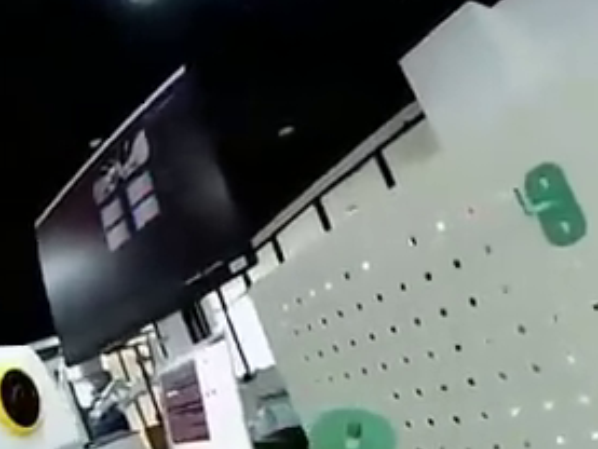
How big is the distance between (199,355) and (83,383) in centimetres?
475.2

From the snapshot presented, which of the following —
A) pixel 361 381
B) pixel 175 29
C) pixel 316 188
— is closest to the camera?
pixel 361 381

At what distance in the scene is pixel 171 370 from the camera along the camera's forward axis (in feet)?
2.948

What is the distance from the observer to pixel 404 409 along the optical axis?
1.084ft

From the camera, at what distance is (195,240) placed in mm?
682

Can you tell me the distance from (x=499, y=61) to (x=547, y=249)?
9.033 feet

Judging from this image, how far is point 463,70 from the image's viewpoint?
2718 millimetres

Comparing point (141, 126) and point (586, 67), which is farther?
point (141, 126)

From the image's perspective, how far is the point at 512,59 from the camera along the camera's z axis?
245.5 cm

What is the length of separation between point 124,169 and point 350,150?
3.515m

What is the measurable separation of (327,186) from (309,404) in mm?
4096

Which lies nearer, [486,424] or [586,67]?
[586,67]

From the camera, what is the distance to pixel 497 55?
2.522 m

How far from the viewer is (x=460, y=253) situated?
0.269m

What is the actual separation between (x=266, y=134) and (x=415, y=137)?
4.051 ft

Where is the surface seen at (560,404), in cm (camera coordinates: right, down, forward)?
(15.3, 10.6, 22.3)

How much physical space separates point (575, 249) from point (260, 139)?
11.906 feet

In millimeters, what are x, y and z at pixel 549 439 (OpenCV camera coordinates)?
(154, 133, 229)

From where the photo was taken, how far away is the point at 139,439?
378.5cm

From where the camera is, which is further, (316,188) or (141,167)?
(316,188)

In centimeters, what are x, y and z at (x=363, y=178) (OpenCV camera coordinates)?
(59.9, -43.5, 420.8)

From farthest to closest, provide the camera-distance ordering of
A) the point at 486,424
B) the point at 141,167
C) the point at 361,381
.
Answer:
1. the point at 141,167
2. the point at 361,381
3. the point at 486,424

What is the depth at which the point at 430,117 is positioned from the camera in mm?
2956
